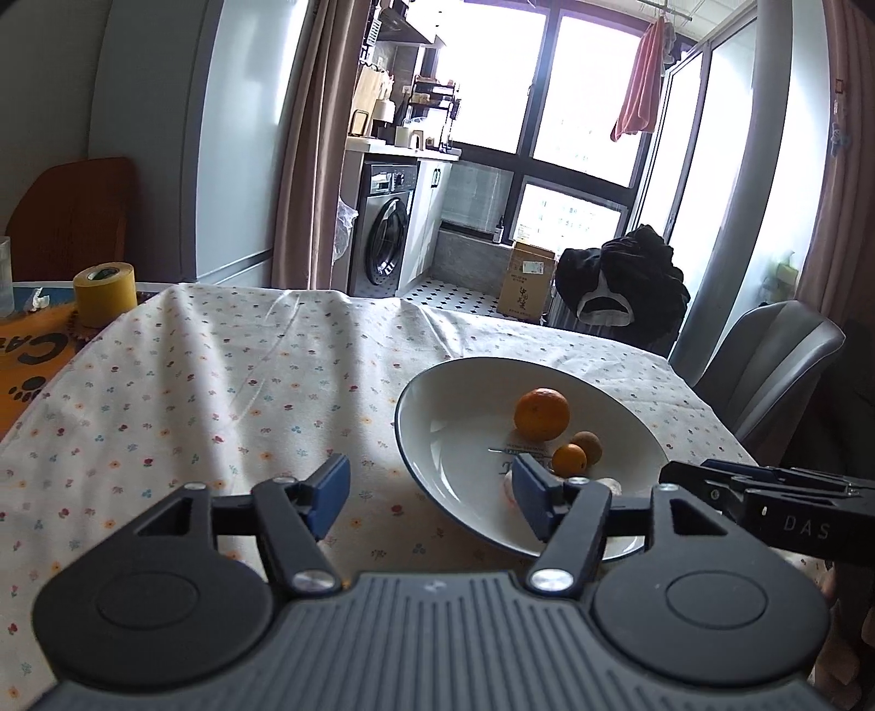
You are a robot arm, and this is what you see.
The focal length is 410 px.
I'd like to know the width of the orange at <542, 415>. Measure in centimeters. 4.5cm.
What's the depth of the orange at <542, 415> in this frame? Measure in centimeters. 31.3cm.
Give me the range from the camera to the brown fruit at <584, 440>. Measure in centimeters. 29.5cm.
